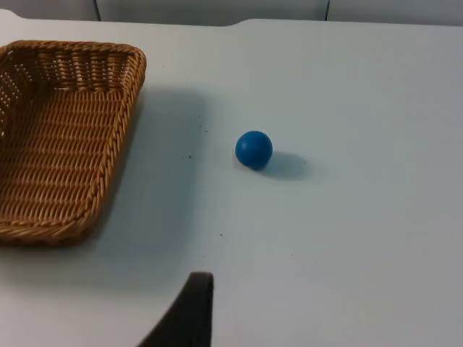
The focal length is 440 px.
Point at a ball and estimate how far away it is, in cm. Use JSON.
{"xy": [255, 149], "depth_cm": 49.7}
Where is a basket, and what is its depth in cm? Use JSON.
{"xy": [58, 137], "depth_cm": 54.5}
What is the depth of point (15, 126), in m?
0.56
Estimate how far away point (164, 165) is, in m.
0.53
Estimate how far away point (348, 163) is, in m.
0.53
